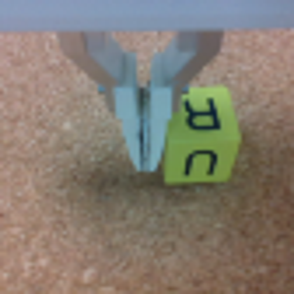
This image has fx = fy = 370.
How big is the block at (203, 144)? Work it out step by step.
True size ≈ 4.5 cm
Endpoints: (203, 89), (203, 180)
Apparent size = 180 − 89 = 91 px
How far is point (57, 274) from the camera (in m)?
0.179
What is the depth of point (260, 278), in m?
0.163
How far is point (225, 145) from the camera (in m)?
0.163
